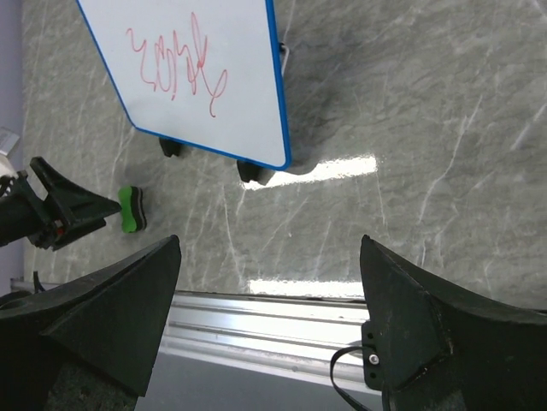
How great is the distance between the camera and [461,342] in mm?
69

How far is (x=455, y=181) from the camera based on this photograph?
319 millimetres

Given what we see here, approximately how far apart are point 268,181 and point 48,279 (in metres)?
0.564

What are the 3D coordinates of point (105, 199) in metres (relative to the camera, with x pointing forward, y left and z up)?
(0.478, 0.251, 0.006)

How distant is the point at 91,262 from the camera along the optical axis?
611 millimetres

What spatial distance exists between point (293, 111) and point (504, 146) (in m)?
0.224

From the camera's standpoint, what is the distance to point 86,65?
25.14 inches

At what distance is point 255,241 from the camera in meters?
0.432

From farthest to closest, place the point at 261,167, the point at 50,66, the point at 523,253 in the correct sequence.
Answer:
the point at 50,66, the point at 261,167, the point at 523,253

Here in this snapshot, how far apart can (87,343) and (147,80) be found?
1.368 feet

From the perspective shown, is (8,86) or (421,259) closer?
(421,259)

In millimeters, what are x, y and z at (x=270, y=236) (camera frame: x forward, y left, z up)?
(420, 12, -41)

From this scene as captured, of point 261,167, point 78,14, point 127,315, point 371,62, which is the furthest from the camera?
point 78,14

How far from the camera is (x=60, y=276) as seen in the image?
26.12 inches

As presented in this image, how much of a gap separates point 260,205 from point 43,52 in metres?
0.666

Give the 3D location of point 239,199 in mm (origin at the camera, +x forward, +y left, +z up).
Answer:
(446, 54, 6)

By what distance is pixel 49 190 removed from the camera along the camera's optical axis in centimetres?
41.9

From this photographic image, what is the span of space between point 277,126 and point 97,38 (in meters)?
0.286

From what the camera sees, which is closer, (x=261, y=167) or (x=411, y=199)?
(x=411, y=199)

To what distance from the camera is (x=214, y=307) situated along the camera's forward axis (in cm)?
46.1

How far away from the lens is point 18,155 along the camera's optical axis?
77.1cm

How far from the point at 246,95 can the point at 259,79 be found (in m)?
0.028

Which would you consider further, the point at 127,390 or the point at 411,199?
the point at 411,199
